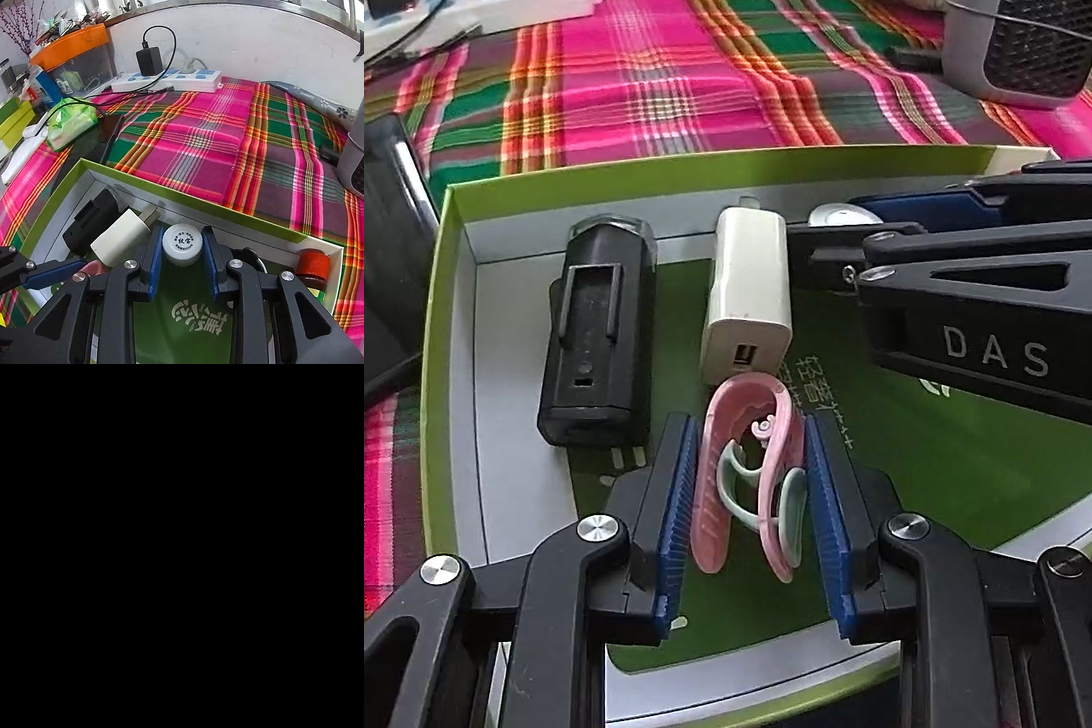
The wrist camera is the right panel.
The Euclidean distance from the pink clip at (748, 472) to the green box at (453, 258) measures 9.9 cm.
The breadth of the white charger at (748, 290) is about 2.0 cm.
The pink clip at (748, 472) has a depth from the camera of 11.4 cm.
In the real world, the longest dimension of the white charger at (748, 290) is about 4.4 cm.
